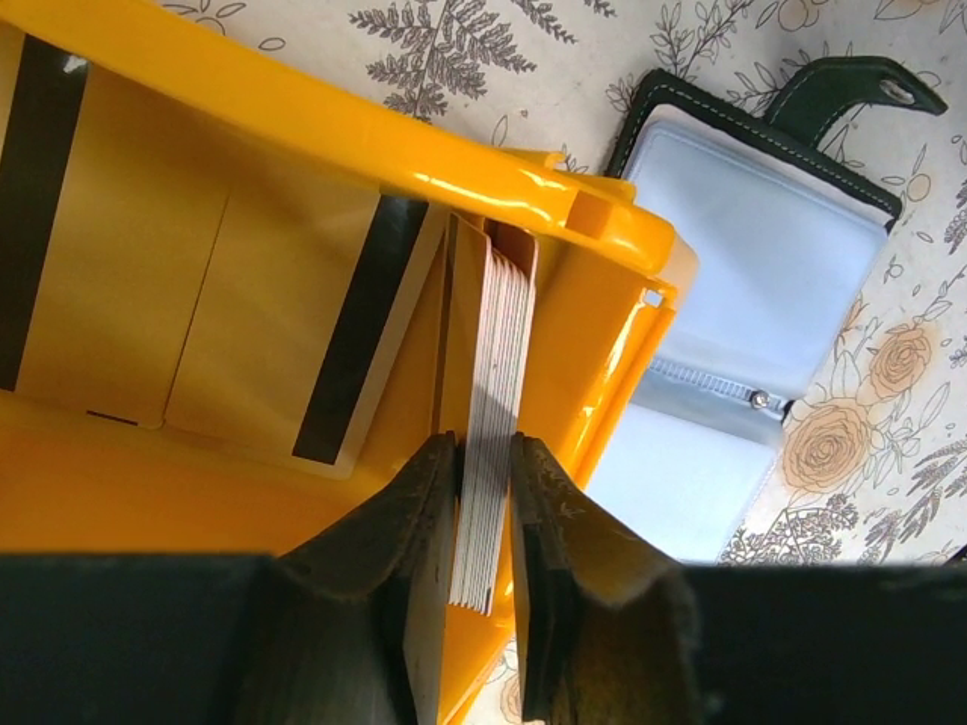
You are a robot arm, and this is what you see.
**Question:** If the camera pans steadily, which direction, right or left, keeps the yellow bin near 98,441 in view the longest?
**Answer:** Left

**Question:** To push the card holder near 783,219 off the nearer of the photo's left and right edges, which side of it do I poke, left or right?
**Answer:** Left

